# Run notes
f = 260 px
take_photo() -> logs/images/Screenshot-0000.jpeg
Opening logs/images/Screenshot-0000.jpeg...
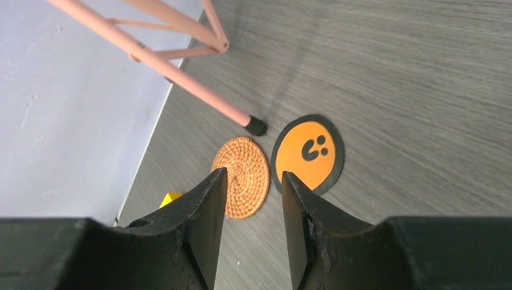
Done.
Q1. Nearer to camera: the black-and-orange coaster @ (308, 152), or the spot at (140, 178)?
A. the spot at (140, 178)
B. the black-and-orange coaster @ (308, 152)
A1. B

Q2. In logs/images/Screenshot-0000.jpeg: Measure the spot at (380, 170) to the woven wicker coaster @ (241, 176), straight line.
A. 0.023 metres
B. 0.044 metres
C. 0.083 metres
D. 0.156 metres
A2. D

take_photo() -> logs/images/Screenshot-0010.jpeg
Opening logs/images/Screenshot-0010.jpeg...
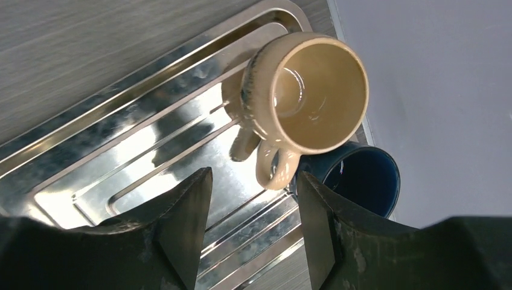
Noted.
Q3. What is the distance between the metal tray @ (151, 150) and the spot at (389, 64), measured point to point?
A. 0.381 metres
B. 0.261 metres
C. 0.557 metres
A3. B

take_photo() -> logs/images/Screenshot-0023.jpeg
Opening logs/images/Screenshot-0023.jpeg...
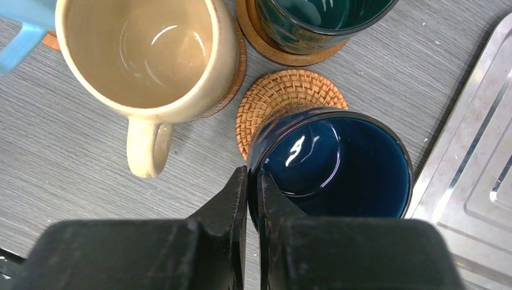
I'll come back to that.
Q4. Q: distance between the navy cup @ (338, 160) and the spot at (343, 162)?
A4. 0.004 metres

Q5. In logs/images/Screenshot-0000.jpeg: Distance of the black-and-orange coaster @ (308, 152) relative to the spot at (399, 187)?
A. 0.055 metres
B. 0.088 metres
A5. B

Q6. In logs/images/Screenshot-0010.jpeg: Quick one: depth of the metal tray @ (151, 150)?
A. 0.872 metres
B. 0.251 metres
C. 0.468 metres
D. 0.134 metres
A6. B

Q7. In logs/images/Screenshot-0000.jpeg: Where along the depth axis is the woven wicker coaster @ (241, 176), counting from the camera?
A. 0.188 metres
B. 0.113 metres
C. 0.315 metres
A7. C

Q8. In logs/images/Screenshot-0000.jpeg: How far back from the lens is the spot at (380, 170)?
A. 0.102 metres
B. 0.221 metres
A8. B

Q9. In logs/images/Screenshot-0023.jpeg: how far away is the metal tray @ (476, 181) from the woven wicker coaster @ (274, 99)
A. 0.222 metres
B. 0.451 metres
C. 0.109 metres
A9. A

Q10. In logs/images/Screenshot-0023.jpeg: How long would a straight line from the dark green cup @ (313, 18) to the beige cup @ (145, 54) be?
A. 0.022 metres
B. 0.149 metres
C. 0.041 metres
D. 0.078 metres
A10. B

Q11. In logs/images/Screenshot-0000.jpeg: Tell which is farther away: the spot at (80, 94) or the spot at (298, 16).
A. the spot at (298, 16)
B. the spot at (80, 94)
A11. B

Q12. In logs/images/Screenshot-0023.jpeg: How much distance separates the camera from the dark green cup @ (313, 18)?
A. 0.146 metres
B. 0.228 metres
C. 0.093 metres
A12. B

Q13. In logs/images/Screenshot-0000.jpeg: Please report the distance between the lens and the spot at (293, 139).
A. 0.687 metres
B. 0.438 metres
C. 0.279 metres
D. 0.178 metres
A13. C

